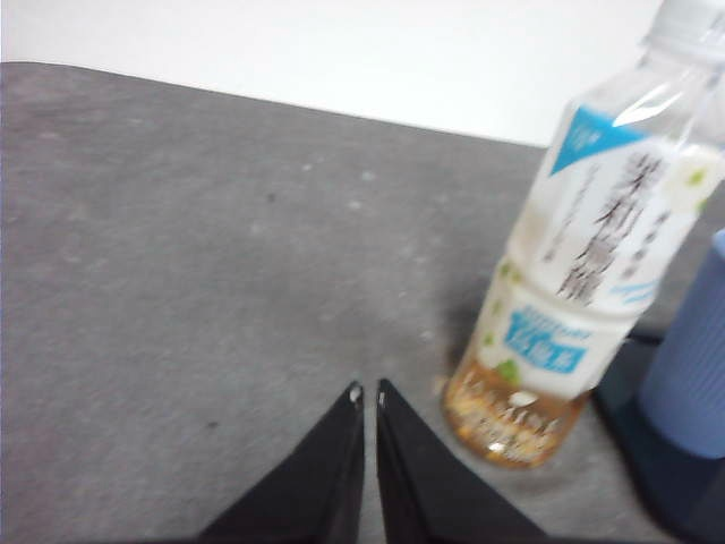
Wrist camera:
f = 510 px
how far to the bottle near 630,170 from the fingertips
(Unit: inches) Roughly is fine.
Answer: 5
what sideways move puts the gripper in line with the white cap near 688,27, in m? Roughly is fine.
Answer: 0.10 right
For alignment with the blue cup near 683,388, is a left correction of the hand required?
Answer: nope
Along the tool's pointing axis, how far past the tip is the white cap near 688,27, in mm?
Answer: 82
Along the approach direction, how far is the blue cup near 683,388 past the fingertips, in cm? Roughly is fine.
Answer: 14
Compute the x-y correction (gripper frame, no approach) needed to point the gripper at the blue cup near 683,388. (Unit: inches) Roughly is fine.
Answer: 7 right; 3 down
